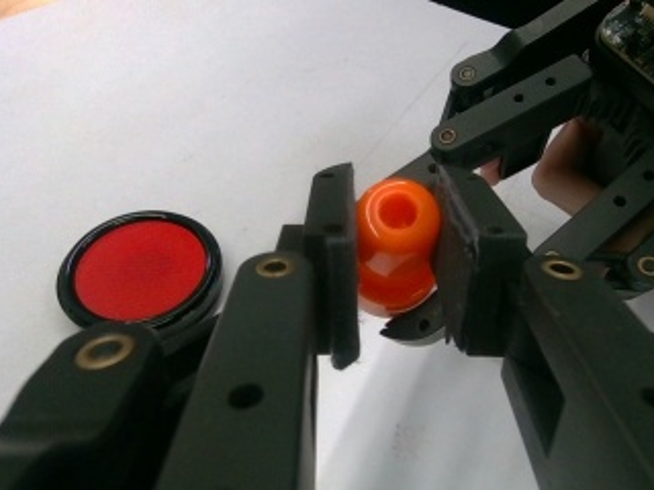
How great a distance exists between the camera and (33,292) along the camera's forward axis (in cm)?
20.9

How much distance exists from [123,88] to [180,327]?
7.71 inches

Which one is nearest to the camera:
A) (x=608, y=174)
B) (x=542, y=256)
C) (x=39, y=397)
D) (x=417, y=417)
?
(x=39, y=397)

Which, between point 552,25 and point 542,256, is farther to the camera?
point 552,25

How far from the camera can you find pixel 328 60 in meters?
0.357

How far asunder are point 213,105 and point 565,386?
0.293 meters

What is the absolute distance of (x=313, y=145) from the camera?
0.288m

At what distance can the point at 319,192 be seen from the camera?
0.097 m

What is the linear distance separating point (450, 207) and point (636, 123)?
0.072 m

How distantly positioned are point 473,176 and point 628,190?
4.5 centimetres

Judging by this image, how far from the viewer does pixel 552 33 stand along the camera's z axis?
0.128 m

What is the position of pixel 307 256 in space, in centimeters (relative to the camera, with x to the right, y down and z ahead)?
(-0.3, 0.2, 8.4)

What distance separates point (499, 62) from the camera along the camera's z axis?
13.2 centimetres

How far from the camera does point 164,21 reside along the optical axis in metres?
0.370

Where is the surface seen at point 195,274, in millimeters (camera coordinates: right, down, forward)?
(-59, 13, 206)

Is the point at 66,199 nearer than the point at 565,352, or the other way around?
the point at 565,352

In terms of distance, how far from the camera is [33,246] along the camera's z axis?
224 mm

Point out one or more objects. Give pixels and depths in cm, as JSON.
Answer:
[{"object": "orange stamp", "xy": [397, 254], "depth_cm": 10.0}]
